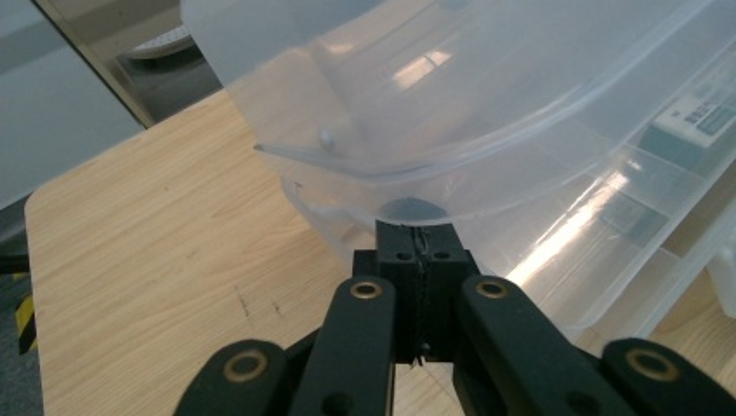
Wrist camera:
Prompt: How far is point (26, 104) from where the picture was taken? Answer in a sentence.
Response: The range from the camera to point (26, 104) is 109.3 centimetres.

Prompt: How far does point (72, 326) lie from the point of view of this shot? Answer in a sentence.
Response: The range from the camera to point (72, 326) is 30.0 centimetres.

Prompt: am i right that point (30, 241) is further from camera than point (39, 94)
Write 1 for yes and 0 for no.
Response: 0

